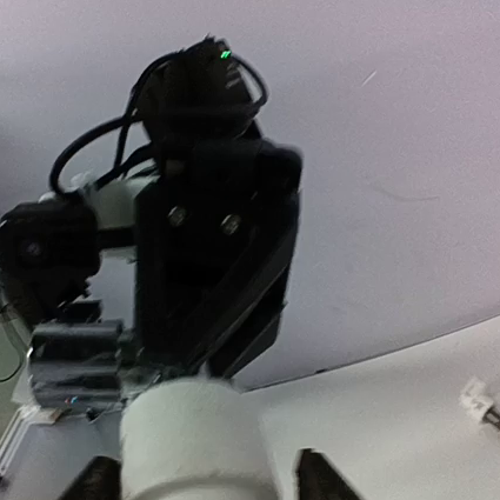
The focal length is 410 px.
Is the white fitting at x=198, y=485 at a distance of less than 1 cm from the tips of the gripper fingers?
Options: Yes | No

No

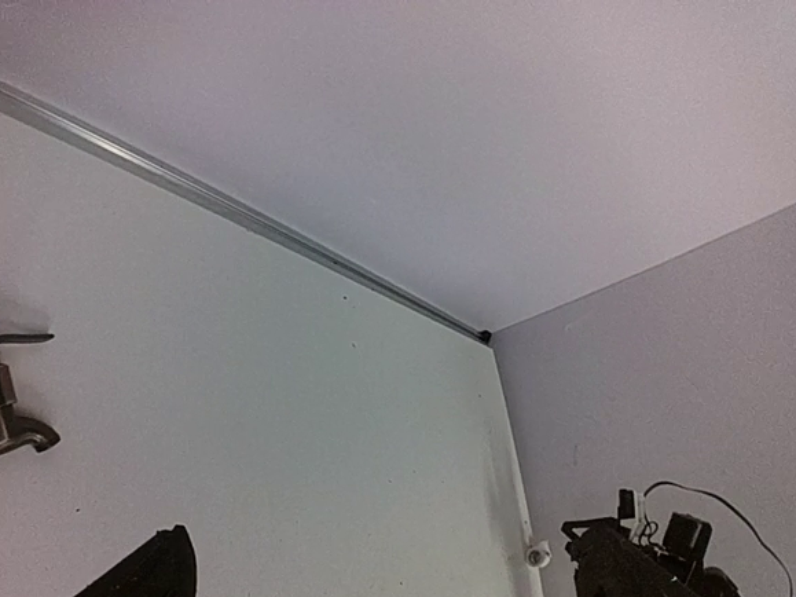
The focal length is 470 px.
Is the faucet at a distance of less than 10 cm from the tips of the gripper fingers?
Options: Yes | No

No

